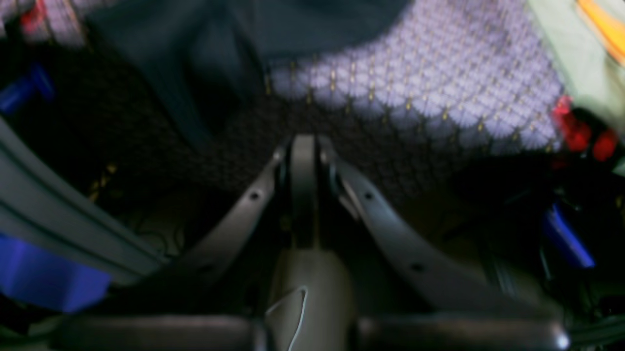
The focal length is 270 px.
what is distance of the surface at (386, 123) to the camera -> 27.9 centimeters
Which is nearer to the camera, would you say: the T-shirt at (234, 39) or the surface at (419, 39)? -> The T-shirt at (234, 39)
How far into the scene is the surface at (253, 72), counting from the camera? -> 25.3 centimeters
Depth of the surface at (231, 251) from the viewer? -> 6.1 centimeters
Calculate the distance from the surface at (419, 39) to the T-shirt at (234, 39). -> 19.7 centimeters
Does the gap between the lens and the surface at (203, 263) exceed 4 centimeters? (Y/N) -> Y
